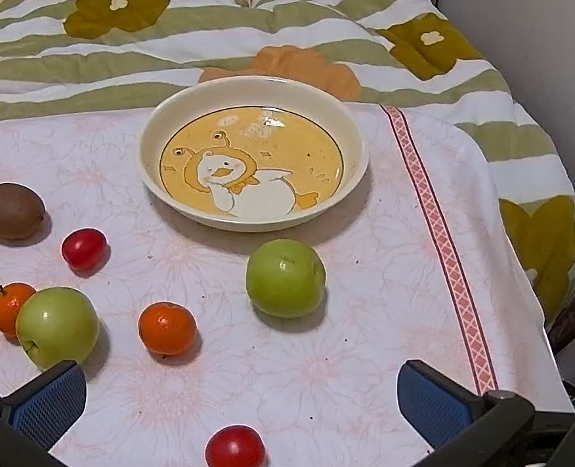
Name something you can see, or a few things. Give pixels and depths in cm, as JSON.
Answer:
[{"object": "duck-print plate", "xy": [352, 155], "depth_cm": 42.5}, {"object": "red cherry tomato", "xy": [235, 453], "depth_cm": 25.1}, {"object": "pink floral cloth", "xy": [297, 371], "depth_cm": 31.2}]

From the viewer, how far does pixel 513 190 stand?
686mm

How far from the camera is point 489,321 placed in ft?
1.127

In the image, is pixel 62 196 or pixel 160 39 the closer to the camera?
pixel 62 196

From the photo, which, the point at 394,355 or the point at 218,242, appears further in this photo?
the point at 218,242

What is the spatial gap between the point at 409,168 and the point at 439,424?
0.362 meters

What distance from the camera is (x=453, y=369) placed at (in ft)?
1.044

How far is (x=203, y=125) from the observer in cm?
46.2

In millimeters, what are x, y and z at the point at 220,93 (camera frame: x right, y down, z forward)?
(-65, -140, 472)

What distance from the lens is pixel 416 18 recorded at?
3.311 feet

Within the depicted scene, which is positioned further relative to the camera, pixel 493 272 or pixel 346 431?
pixel 493 272

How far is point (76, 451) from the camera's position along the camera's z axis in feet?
0.859

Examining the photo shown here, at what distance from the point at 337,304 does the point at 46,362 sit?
0.204 m

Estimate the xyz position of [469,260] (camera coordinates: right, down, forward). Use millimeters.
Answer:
(149, 20, 382)

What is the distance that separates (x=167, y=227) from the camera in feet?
1.267

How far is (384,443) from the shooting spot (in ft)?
0.927

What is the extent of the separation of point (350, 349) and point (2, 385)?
0.797 ft

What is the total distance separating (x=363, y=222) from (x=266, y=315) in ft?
0.389
